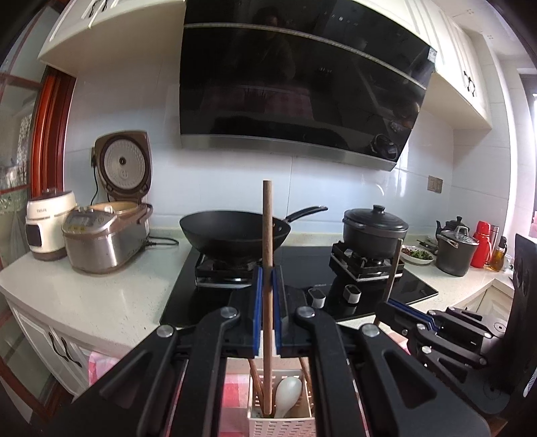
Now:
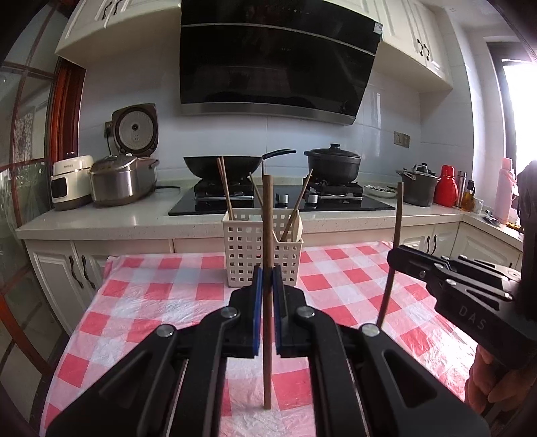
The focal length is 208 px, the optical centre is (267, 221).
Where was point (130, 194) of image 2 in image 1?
[113, 265]
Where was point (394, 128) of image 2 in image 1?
[428, 172]
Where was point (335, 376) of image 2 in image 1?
on the gripper
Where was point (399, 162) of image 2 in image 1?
[431, 212]
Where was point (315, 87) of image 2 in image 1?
[356, 124]
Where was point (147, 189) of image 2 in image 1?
[136, 251]
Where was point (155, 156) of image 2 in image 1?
[149, 199]
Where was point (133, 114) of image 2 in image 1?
[120, 143]
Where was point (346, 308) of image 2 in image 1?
out of view
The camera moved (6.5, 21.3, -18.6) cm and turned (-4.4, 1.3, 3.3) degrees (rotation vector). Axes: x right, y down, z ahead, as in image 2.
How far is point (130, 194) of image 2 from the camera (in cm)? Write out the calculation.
Match in image 1: (113, 265)
Lens distortion: too large to triangulate
Depth ~ 65.9 cm
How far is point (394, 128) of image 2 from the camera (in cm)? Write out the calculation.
Match in image 1: (428, 172)
Lens distortion: too large to triangulate
Depth ~ 114.8 cm
